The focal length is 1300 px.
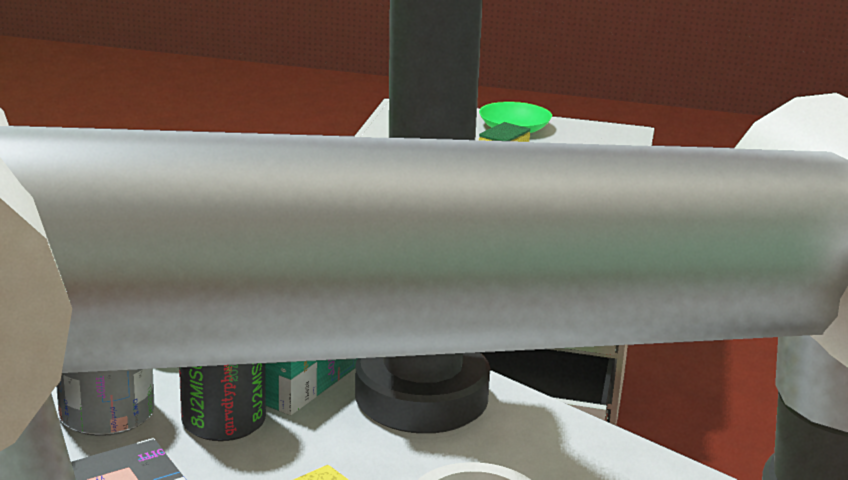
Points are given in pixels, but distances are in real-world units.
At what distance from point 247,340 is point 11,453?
0.247 ft

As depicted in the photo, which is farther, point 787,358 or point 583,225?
point 787,358

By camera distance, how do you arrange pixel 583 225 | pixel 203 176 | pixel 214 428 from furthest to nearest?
pixel 214 428 → pixel 583 225 → pixel 203 176

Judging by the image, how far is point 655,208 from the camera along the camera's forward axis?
1.470ft

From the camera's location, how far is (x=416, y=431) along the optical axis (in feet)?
3.337

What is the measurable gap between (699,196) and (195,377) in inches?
23.49

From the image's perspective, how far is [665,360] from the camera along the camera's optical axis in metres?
2.736

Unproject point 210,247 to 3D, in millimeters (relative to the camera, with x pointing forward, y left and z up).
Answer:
(376, 62, -2)

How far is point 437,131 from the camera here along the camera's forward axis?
3.029 ft

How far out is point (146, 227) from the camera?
369 millimetres

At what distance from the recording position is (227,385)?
0.976 m

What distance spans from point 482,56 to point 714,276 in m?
3.969

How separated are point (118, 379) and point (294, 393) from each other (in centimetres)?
13.9

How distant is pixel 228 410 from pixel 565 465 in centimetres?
26.0

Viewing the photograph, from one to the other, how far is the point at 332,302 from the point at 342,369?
0.700 meters

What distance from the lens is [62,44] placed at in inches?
183.39

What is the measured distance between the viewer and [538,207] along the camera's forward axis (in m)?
0.427

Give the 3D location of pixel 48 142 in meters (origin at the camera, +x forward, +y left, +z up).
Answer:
(0.373, 0.108, 0.028)

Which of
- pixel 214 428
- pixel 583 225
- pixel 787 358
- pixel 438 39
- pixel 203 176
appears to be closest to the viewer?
pixel 203 176

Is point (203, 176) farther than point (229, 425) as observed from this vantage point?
No

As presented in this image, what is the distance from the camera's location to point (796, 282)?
475 millimetres

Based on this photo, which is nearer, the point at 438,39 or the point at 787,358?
the point at 787,358

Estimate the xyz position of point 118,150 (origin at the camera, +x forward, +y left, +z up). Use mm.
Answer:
(379, 89, 26)
